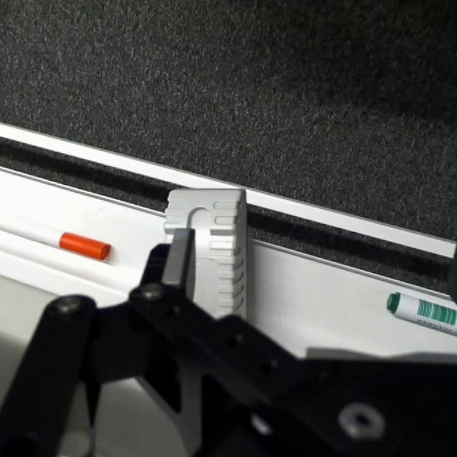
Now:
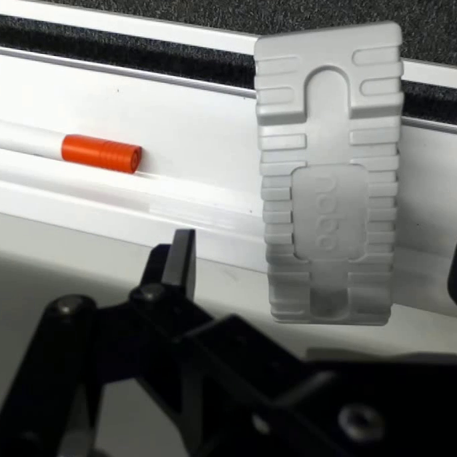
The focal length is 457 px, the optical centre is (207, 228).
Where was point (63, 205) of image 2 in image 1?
[53, 277]
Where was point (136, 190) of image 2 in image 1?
[102, 272]
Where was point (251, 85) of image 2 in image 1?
hidden
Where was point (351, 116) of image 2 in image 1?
[210, 233]
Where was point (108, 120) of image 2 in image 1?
[92, 226]
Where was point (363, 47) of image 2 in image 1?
[219, 200]
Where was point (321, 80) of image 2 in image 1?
[198, 213]
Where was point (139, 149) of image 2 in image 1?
[108, 246]
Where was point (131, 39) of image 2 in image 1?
[138, 174]
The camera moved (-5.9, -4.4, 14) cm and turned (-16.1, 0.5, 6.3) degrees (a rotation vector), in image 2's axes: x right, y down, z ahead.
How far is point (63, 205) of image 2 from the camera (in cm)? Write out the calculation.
Match in image 1: (53, 277)
Lens distortion: small
Without the rotation = (53, 277) rotated by (16.1, -0.5, -6.3) degrees = (47, 165)
Shift in y = 165 - 205 = -40 px
Pixels from centre = 165 - 228 = -63 px
Depth = (focal length * move down - pixels from centre * move ahead) / shift = (457 * (-4.4) - (-63) * 14) / (-40) = (-2010.8 - (-882)) / (-40) = -1128.8 / (-40) = 28.2 cm
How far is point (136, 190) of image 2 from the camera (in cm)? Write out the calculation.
Match in image 1: (102, 272)
Lens distortion: small
Without the rotation = (102, 272) rotated by (16.1, -0.5, -6.3) degrees = (95, 154)
Shift in x = 95 - 136 = -41 px
Pixels from centre = 95 - 207 = -112 px
Depth = (focal length * move right - pixels from centre * move ahead) / shift = (457 * (-5.9) - (-112) * 14) / (-41) = (-2696.3 - (-1568)) / (-41) = -1128.3 / (-41) = 27.5 cm
